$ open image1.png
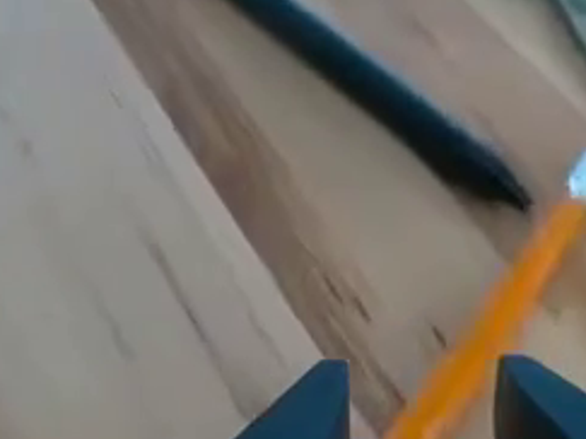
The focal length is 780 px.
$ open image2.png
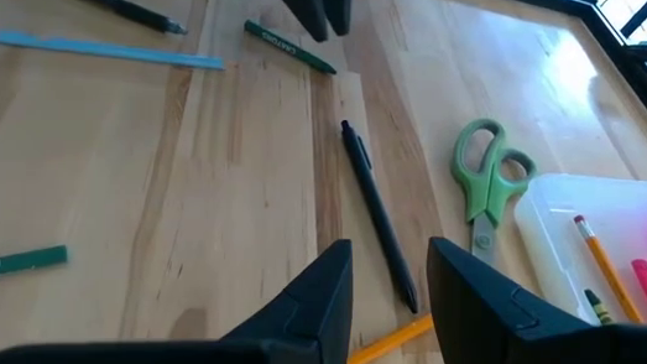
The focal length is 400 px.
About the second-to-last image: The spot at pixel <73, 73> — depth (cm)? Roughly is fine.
19 cm

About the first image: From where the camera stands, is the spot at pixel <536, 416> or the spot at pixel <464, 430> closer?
the spot at pixel <536, 416>

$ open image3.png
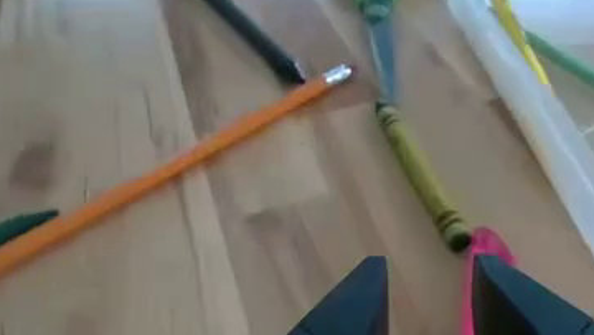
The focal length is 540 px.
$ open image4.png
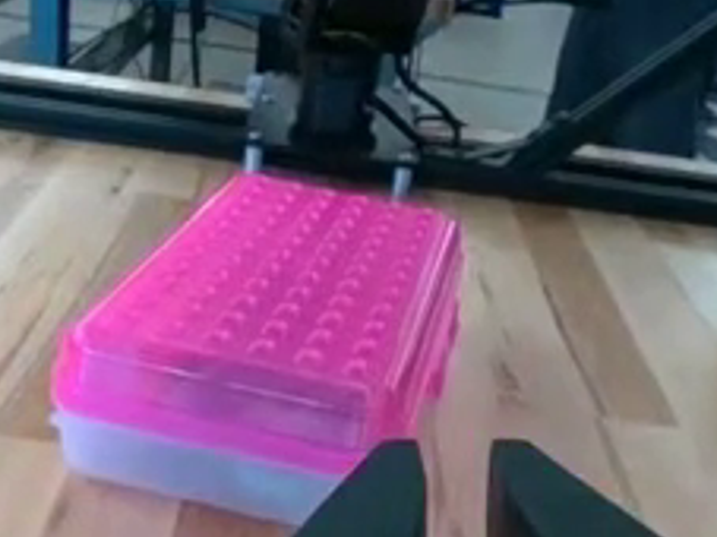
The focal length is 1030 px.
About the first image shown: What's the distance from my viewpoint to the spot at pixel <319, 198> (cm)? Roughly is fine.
17 cm

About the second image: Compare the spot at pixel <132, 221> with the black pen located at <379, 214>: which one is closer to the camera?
the spot at pixel <132, 221>

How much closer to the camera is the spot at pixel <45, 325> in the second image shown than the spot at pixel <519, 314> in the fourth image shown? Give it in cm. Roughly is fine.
39 cm

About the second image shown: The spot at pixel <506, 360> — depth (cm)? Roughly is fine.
6 cm

